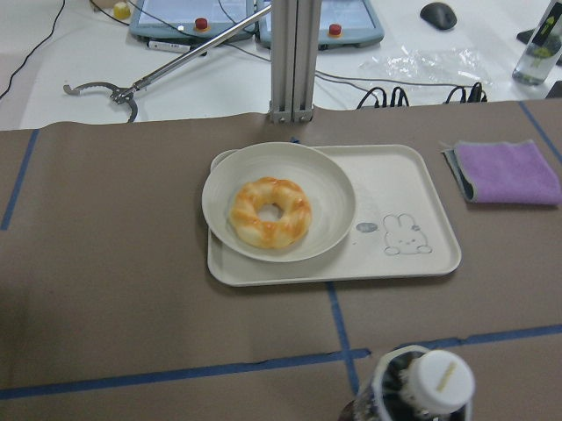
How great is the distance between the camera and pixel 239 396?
0.41 meters

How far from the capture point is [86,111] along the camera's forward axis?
83.3 centimetres

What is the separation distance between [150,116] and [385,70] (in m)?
0.55

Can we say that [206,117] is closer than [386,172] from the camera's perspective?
No

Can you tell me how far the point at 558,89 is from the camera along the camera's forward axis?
0.87m

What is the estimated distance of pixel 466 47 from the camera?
3.442 feet

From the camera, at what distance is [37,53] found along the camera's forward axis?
0.96m

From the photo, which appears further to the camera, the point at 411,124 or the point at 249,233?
the point at 411,124

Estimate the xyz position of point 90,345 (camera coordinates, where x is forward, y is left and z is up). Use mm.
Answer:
(432, 203, -140)

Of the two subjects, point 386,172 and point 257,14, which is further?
point 257,14

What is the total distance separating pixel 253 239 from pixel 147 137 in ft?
0.90

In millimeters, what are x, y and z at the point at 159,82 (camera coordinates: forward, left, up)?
(904, 270, 288)

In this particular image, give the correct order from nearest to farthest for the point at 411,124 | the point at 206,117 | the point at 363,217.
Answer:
1. the point at 363,217
2. the point at 411,124
3. the point at 206,117

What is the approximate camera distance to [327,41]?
989mm

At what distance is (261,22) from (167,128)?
485mm

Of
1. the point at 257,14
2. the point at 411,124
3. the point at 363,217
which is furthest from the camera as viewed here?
the point at 257,14

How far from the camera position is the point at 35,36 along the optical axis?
3.307 ft

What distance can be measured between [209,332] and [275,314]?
7.5cm

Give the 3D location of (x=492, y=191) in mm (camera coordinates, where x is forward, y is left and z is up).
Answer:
(568, -293, 30)

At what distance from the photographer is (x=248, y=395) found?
407 millimetres

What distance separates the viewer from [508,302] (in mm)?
482

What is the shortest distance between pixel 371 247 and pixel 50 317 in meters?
0.38

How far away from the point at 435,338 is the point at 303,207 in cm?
21.5
